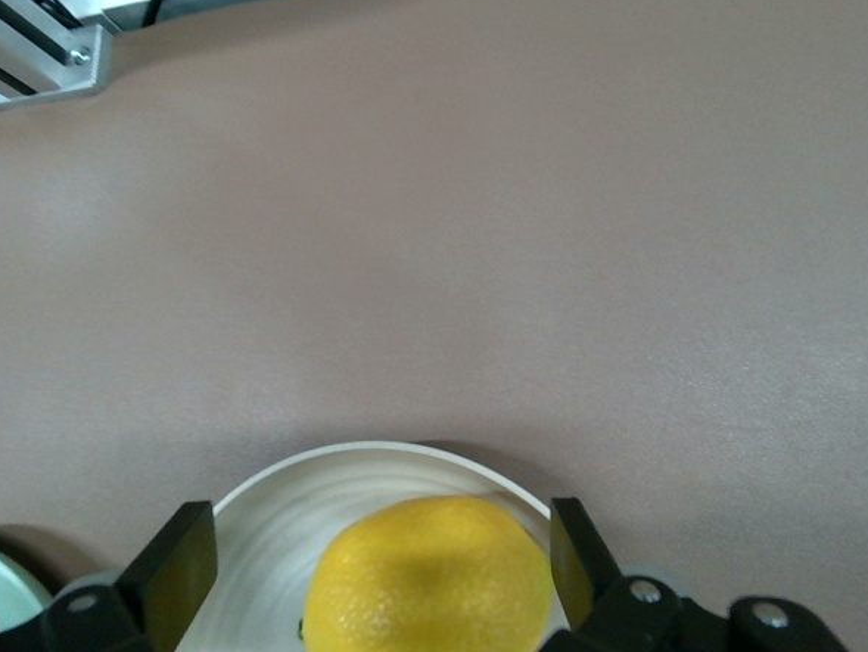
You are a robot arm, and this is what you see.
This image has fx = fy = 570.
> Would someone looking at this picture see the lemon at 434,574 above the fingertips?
No.
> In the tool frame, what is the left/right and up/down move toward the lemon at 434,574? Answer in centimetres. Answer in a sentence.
Move the gripper 1.4 cm to the right and 2.5 cm down.
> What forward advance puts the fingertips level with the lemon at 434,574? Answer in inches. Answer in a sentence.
The remaining forward travel before the fingers are even with the lemon at 434,574 is 0.3 in.
